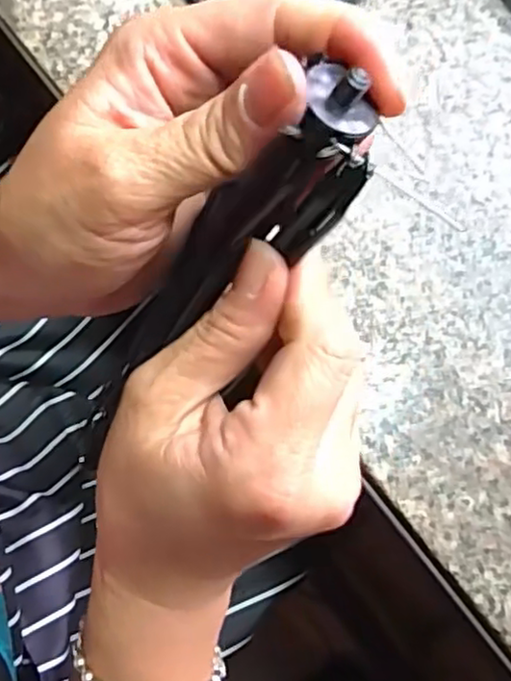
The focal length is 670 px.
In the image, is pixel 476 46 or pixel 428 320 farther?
pixel 476 46

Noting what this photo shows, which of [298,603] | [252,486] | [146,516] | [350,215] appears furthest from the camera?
[298,603]

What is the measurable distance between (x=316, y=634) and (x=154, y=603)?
0.90 m

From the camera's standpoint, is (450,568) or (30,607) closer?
(450,568)

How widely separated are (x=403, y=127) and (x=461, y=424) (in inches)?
6.43

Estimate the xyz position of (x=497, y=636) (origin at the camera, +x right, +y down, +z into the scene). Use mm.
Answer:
(114, 143, 321)

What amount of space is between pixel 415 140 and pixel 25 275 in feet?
0.85

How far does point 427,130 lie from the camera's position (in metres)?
0.38

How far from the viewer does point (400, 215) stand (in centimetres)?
37.0

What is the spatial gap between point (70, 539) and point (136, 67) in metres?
0.31

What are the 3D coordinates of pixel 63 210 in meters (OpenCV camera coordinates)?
(-0.049, -0.033, 0.168)

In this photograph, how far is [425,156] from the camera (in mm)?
380

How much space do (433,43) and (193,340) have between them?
0.29 m

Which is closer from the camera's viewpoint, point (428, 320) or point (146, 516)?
point (146, 516)

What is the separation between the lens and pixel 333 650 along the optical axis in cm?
100.8

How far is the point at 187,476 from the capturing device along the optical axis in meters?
0.17

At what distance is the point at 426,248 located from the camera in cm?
36.6

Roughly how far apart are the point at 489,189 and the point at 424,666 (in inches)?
31.10

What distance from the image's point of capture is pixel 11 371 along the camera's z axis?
0.48m

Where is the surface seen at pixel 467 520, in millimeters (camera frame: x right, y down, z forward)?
(102, 89, 332)

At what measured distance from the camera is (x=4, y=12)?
1.234 ft

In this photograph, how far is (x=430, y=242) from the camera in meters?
0.37

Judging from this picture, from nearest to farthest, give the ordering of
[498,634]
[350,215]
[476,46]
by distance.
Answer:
[498,634]
[350,215]
[476,46]
